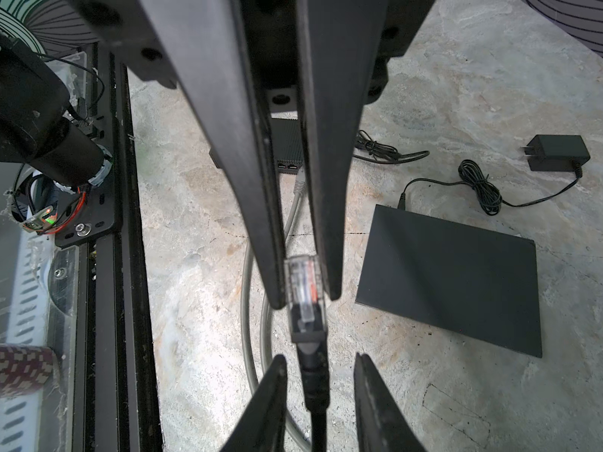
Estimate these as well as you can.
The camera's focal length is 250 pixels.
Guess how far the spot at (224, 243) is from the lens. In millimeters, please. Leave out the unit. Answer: 305
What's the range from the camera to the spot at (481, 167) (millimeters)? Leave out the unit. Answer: 306
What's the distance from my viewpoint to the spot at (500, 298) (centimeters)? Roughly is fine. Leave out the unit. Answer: 22
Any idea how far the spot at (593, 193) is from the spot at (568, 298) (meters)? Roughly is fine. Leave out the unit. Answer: 0.14
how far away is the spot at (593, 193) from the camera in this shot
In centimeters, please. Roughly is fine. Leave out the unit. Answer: 27
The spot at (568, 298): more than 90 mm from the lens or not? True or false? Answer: true
